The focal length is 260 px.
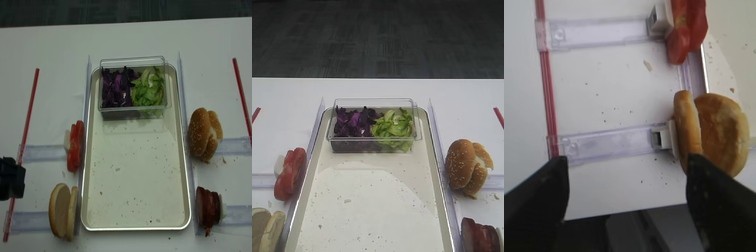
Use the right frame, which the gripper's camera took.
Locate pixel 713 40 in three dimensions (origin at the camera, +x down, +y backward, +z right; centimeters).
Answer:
(-10.8, -32.2, 10.5)

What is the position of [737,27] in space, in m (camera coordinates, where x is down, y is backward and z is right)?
(-0.125, -0.326, 0.137)

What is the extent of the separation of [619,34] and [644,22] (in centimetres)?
3.4

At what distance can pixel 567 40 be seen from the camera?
0.305m

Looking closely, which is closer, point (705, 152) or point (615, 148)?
point (705, 152)

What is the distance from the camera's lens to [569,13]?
0.306m

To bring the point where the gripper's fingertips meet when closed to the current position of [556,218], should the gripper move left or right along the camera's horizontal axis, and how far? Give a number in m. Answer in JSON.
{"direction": "left", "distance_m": 0.028}

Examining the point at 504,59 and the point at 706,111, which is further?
the point at 504,59

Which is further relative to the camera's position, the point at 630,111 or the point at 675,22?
the point at 630,111

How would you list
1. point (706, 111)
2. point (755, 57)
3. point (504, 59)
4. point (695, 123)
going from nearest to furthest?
1. point (695, 123)
2. point (706, 111)
3. point (504, 59)
4. point (755, 57)

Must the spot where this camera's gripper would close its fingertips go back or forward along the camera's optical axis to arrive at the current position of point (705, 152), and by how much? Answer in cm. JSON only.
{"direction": "forward", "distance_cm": 14.7}

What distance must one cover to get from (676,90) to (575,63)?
0.128 metres

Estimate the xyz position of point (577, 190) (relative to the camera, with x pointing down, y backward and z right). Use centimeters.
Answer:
(7.6, -30.5, -6.2)

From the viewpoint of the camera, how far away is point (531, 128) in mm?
299

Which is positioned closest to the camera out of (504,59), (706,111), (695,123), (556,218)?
(556,218)

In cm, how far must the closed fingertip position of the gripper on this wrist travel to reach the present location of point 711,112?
16.1

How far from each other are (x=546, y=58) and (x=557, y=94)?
4.5 cm

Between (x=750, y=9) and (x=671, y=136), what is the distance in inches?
8.18

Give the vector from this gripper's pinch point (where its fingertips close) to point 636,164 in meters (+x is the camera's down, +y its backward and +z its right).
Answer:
(0.024, -0.191, 0.009)

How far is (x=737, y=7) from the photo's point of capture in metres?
0.326

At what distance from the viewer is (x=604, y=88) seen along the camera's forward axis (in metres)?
0.309

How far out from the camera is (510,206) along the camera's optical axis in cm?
7.6

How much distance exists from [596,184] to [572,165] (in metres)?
0.037

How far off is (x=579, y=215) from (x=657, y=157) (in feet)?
0.373

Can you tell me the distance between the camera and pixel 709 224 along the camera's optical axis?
96 mm

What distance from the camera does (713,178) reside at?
93 mm

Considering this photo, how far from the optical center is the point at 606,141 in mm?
308
